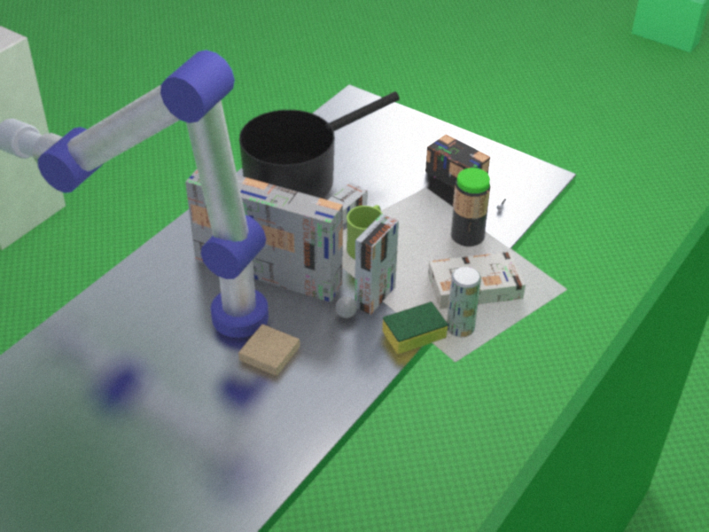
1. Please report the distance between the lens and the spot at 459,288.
1.83 meters
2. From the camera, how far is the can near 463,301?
1.84 meters
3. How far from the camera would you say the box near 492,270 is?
1.99 meters
